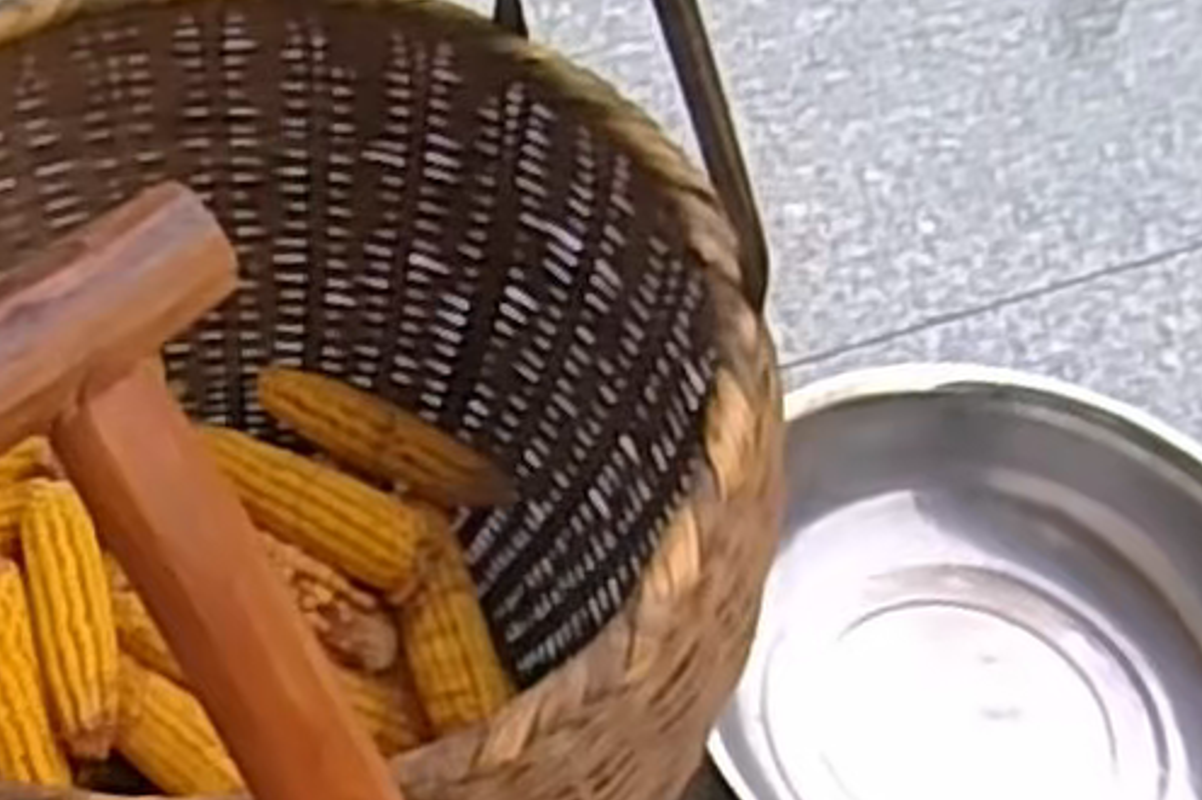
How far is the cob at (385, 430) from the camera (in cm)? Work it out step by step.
Edges: (256, 383), (509, 501)
Actual size ~ 16.9 cm
Size in pixels = sqrt((509 - 256)**2 + (501 - 383)**2) = 279 px
Focal length ~ 1790 px
Distance = focal length * actual size / size in pixels = 1790 * 16.9 / 279 = 108.4 cm
